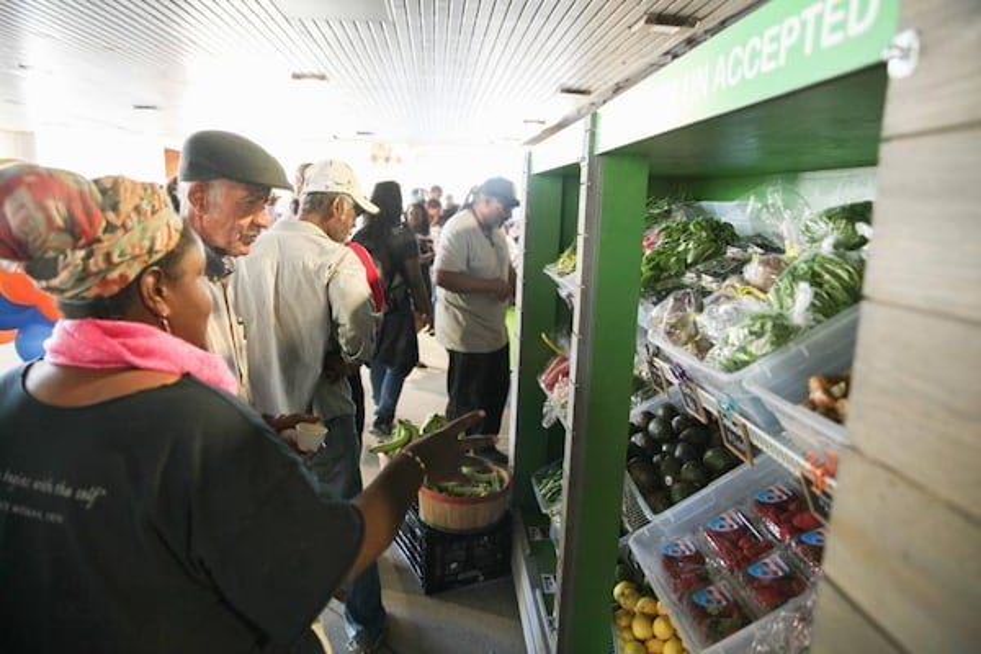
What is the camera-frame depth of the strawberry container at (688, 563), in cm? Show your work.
Edge pixels: (672, 541), (696, 589)
Actual size across the line of sight ≈ 14.1 cm
Size in the image = √((696 - 672)² + (589 - 541)²) = 54 px
Focal length ≈ 610 px
Distance from the camera = focal length × actual size / size in the image = 610 × 14.1 / 54 = 159.3 cm
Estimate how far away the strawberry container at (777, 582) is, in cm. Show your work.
Edge pixels: (746, 596), (797, 565)
Actual size across the line of sight ≈ 14.0 cm
Size in the image = √((797 - 746)² + (596 - 565)²) = 60 px
Distance from the camera = focal length × actual size / size in the image = 610 × 14.0 / 60 = 142.3 cm
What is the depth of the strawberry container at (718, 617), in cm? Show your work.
Edge pixels: (702, 587), (730, 635)
Actual size across the line of sight ≈ 13.3 cm
Size in the image = √((730 - 702)² + (635 - 587)²) = 56 px
Distance from the camera = focal length × actual size / size in the image = 610 × 13.3 / 56 = 144.9 cm
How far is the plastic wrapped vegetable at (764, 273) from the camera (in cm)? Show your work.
Edge pixels: (776, 254), (751, 286)
Actual size across the line of sight ≈ 9.5 cm
Size in the image = √((776 - 751)² + (286 - 254)²) = 41 px
Distance from the camera = focal length × actual size / size in the image = 610 × 9.5 / 41 = 141.3 cm
